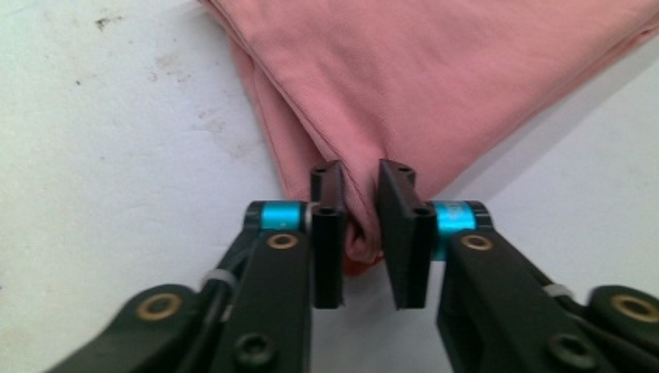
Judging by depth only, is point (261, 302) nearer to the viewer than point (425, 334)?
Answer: Yes.
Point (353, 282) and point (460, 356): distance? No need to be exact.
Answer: ~41 millimeters
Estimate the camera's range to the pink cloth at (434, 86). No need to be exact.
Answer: I'd say 125 millimeters.
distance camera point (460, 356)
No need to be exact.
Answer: 68 millimeters from the camera.
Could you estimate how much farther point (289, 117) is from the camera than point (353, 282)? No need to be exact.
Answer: Just about 23 millimeters.
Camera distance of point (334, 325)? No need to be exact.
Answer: That's 103 millimeters.
